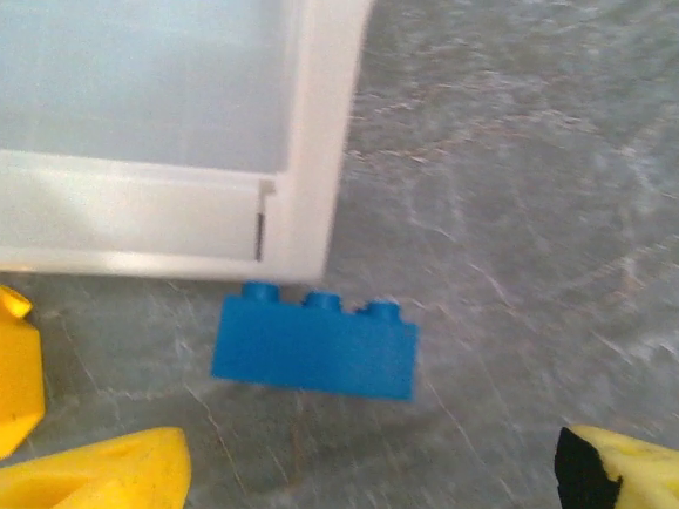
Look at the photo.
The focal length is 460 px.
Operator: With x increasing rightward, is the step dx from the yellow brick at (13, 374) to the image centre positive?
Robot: yes
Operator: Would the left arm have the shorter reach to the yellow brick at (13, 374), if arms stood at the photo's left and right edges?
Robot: yes
